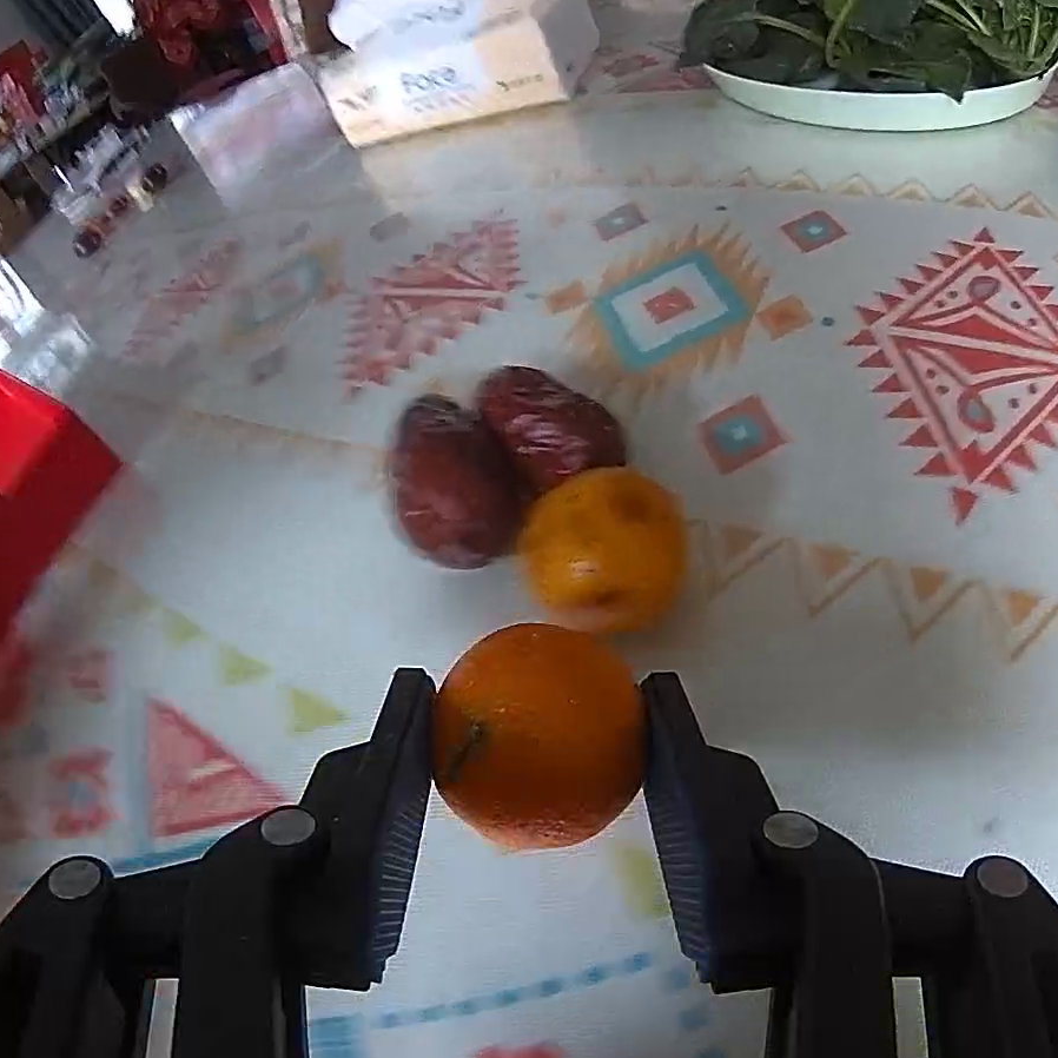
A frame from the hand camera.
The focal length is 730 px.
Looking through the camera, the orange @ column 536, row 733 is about 3.9 inches away.
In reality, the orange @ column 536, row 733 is 1.3 inches wide.
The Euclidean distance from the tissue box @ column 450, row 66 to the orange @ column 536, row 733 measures 13.6 inches.
